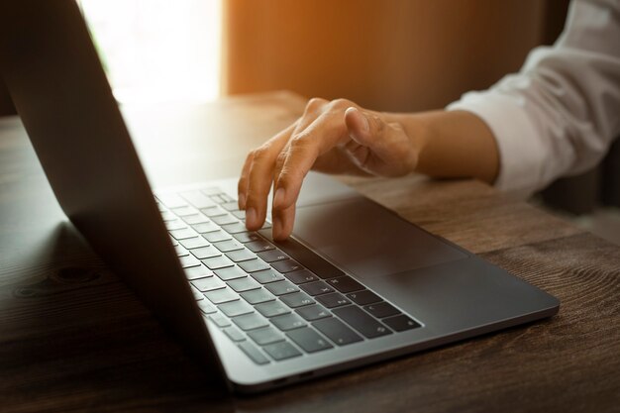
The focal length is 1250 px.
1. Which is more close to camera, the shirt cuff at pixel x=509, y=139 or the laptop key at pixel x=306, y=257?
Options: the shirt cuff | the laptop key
the laptop key
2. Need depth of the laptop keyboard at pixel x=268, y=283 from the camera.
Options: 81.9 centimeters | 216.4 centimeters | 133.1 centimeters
81.9 centimeters
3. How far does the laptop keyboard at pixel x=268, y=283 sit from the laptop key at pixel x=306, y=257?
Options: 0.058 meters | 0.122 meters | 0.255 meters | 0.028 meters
0.058 meters
